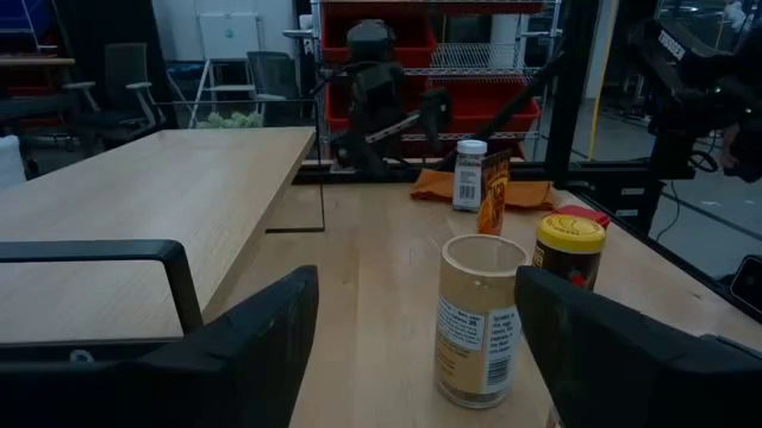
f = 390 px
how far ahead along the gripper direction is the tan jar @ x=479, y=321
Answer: 11.0 centimeters
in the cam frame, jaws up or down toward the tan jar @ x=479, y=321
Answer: Down
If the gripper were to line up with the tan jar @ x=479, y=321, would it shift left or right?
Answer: Right
